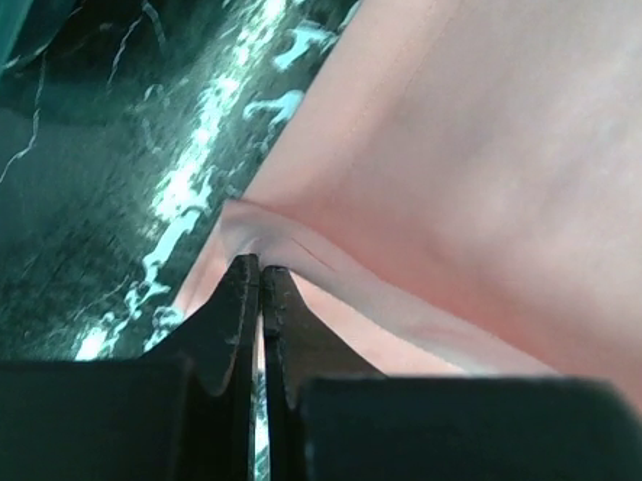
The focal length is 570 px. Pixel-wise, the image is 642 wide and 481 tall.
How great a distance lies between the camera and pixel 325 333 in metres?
0.097

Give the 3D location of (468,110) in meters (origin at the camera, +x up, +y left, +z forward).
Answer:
(0.038, -0.042, 0.165)

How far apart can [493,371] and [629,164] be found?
7.7cm

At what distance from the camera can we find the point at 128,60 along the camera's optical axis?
17.0cm

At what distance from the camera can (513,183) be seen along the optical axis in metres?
0.172

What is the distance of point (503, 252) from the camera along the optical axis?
0.180 metres

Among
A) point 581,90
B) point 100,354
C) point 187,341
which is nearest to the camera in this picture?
point 187,341

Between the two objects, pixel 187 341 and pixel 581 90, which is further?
pixel 581 90

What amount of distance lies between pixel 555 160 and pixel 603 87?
0.90 inches

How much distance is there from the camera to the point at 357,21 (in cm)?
15.9

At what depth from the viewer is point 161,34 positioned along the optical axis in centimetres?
16.6

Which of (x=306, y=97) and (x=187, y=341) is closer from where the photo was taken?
(x=187, y=341)

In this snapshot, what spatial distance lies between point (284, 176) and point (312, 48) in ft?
0.131

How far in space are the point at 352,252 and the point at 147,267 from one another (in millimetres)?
72

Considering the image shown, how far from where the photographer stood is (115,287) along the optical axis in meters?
0.201

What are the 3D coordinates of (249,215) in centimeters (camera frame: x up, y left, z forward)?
(0.8, 2.4, 18.5)

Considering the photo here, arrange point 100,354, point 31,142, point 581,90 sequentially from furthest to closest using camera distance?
point 100,354
point 31,142
point 581,90

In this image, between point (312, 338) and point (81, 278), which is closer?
point (312, 338)

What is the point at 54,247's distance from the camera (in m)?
0.198

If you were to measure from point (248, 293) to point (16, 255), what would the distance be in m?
0.123

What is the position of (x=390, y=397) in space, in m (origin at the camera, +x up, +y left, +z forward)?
(-0.011, -0.005, 0.040)

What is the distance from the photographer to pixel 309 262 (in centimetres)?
18.7

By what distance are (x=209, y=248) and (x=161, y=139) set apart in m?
0.040
